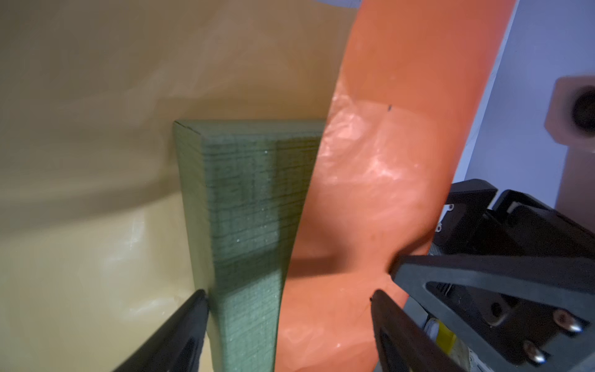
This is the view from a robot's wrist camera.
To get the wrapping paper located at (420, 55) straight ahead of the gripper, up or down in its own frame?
Up

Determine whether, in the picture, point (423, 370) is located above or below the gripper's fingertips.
Below

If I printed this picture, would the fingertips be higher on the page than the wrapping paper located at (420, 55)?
No

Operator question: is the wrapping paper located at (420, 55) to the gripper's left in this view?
No

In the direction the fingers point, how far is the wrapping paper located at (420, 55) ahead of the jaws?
Roughly 14 millimetres

